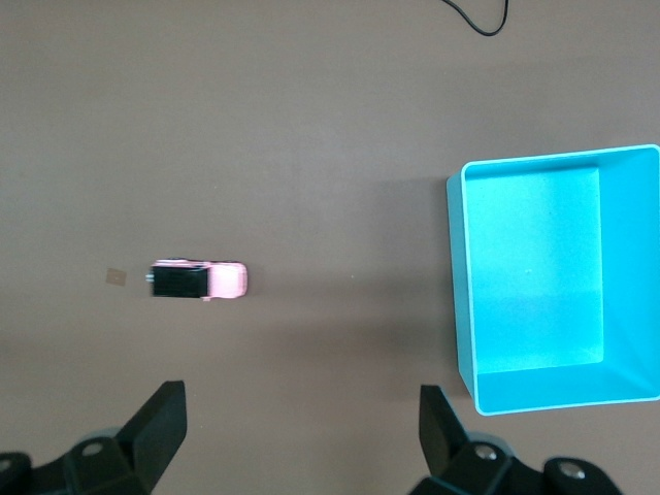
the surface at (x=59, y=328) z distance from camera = 24 inches.
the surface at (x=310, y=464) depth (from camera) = 24 inches.
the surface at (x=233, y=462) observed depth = 24 inches.
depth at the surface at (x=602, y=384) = 21 inches.
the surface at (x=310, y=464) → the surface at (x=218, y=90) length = 23 inches.
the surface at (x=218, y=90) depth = 22 inches.
